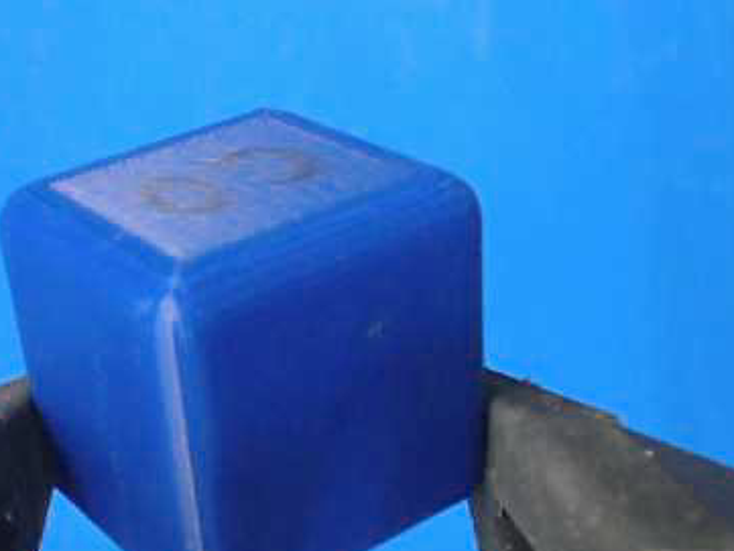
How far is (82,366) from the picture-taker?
11.6cm

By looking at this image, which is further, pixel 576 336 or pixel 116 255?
pixel 576 336

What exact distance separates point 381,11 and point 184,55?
0.07m

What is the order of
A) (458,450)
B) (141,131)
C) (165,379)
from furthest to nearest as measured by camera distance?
(141,131) → (458,450) → (165,379)

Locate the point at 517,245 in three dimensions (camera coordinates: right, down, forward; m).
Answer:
(0.047, -0.010, 0.424)

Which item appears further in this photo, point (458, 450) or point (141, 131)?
point (141, 131)

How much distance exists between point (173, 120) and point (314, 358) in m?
0.32

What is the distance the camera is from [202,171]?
12.0 centimetres

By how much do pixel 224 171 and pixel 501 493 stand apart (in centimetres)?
4.1

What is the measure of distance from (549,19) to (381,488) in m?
0.35

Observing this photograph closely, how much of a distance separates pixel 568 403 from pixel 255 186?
4.0cm

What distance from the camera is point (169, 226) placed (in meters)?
0.11

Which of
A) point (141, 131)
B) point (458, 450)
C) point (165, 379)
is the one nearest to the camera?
point (165, 379)

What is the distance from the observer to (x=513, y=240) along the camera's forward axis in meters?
0.42

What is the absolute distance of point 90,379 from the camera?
11.5 centimetres

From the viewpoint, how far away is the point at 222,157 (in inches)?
4.87

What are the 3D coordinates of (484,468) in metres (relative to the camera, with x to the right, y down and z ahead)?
(0.012, 0.019, 0.134)

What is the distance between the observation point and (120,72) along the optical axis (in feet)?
1.36

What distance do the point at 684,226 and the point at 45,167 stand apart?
0.20 m

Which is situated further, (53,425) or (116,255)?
(53,425)

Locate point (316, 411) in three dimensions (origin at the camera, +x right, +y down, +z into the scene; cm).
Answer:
(-0.4, 1.1, 11.0)

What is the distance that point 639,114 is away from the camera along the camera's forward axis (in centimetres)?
44.6

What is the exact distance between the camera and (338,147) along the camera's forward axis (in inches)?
4.91
